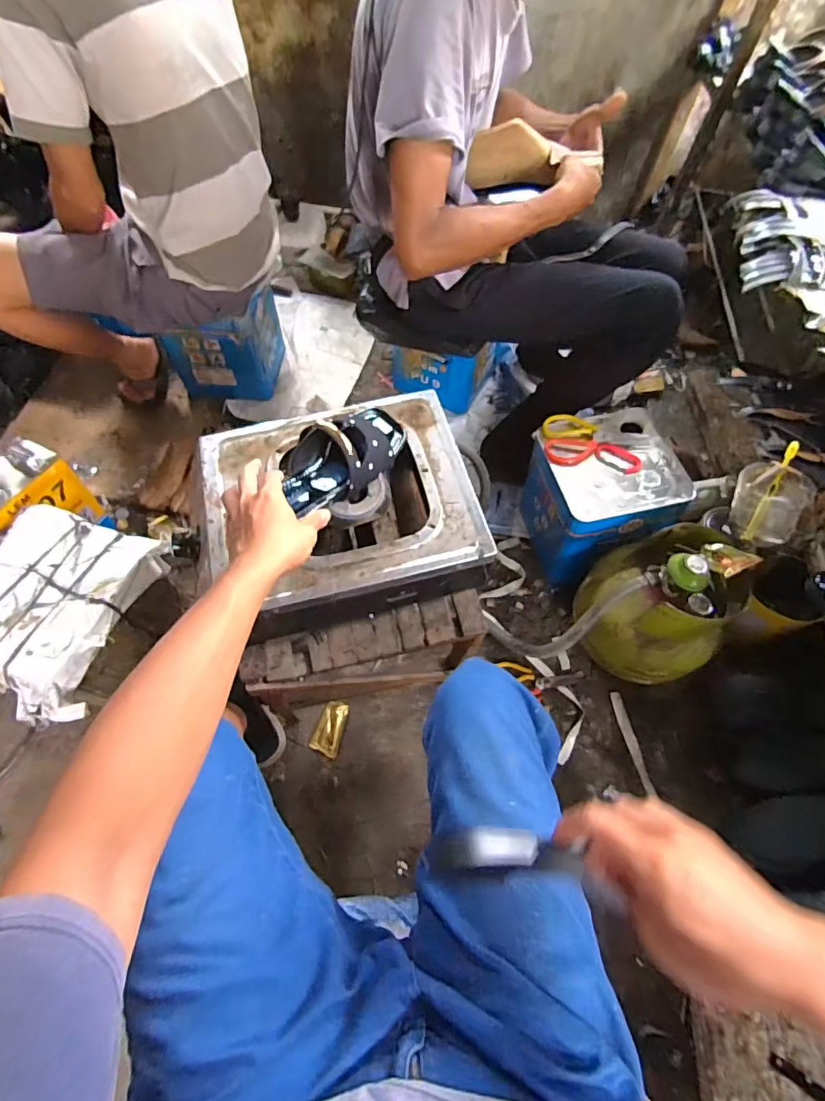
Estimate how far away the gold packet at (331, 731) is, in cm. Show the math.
Opposite edges: (339, 701), (321, 755)
Real size ≈ 10.9 cm
Apparent size = √((339 - 321)² + (755 - 701)²) = 57 px
Focal length ≈ 490 px
Distance = focal length · real size / apparent size = 490 · 10.9 / 57 = 93.7 cm
